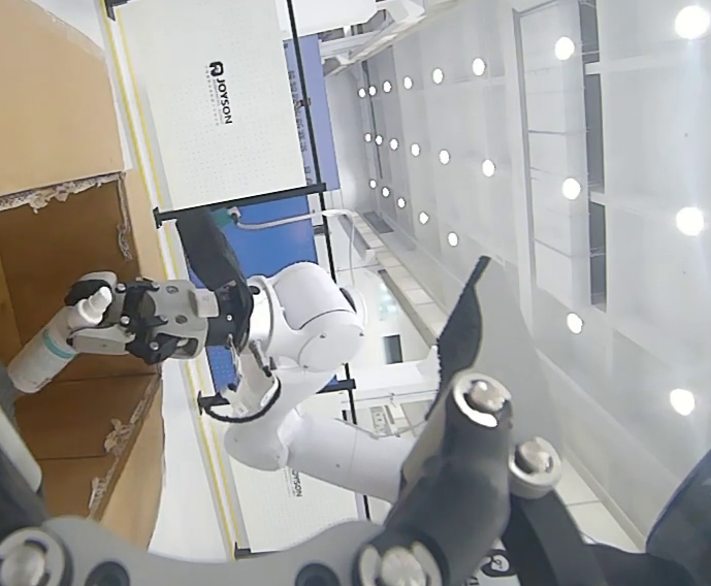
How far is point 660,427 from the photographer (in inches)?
210.45

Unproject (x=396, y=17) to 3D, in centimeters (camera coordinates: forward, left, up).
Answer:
(605.5, -55.3, 338.0)

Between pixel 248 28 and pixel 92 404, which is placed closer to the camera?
pixel 92 404

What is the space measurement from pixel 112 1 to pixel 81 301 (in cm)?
304.6

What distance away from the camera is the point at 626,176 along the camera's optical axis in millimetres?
5049

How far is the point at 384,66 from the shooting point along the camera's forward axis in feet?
24.292

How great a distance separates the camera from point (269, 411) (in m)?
0.511

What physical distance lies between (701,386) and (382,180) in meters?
4.579

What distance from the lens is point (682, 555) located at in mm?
547

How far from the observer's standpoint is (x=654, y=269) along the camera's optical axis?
506.8 cm

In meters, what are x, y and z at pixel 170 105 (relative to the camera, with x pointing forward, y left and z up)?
(2.854, 1.123, 1.174)

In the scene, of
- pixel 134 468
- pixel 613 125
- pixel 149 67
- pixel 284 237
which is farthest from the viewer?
pixel 613 125

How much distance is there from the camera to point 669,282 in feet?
16.343

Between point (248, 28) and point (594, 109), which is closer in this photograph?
point (248, 28)

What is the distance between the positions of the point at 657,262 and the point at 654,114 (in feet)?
4.201

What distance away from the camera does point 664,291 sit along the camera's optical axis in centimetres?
505.1

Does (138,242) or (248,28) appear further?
(248,28)

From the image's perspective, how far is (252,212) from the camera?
3244 mm

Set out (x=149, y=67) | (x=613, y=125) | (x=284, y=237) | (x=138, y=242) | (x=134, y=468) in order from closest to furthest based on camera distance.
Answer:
(x=134, y=468) < (x=138, y=242) < (x=149, y=67) < (x=284, y=237) < (x=613, y=125)

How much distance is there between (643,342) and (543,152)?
6.837ft

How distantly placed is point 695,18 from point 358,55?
4.038 meters

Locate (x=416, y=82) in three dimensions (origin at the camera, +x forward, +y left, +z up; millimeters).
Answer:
(7352, -908, 3059)

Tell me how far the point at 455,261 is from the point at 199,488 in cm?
510.7
